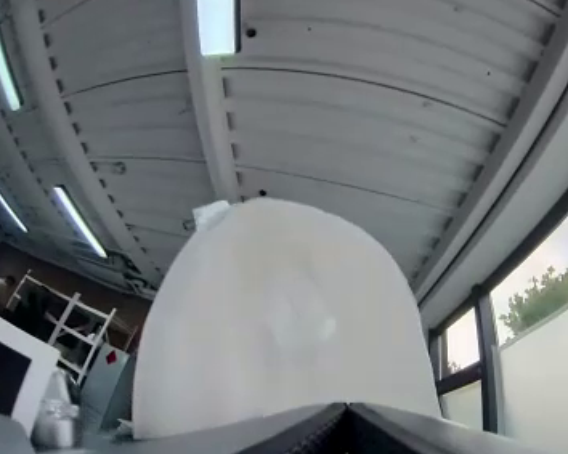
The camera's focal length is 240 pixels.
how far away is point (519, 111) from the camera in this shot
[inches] 34.5 inches
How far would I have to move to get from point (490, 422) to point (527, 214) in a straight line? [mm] 1276 millimetres
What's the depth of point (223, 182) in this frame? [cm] 181.0 centimetres
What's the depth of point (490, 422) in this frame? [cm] 74.1 centimetres
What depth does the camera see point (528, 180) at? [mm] 865 millimetres
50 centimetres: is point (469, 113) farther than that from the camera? yes
